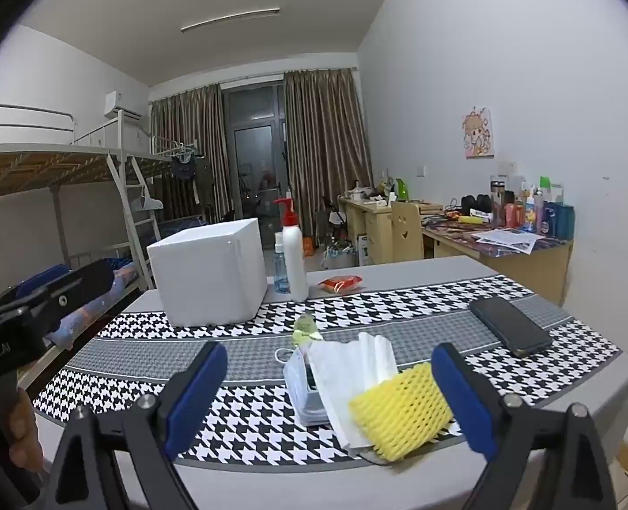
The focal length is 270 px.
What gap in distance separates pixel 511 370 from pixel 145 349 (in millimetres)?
553

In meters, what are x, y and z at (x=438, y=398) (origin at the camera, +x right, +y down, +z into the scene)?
(0.114, 0.132, 0.206)

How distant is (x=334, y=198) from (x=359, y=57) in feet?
7.733

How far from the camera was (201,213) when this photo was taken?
12.238 ft

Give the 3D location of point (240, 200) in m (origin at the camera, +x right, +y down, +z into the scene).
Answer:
(-1.150, -0.857, 4.048)

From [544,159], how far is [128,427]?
1.450m

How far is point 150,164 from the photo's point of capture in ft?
8.094

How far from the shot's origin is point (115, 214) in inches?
106.66

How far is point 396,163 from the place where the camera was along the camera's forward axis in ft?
9.280

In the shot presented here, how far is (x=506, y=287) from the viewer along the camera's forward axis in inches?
18.15

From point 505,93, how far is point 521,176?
18.52 inches

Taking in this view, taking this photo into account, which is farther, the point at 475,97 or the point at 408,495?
the point at 475,97

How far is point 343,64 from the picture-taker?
3.466 metres

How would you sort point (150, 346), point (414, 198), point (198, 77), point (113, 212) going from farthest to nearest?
point (198, 77)
point (113, 212)
point (414, 198)
point (150, 346)

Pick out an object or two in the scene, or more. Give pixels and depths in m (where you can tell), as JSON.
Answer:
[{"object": "box", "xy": [209, 273], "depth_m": 0.426}, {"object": "table", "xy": [417, 489], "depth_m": 0.141}, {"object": "phone", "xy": [509, 326], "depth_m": 0.313}, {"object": "masks", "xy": [297, 386]}]

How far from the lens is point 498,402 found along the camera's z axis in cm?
6.1

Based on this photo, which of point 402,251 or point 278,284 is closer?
point 278,284

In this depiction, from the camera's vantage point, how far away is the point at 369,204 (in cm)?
234.9
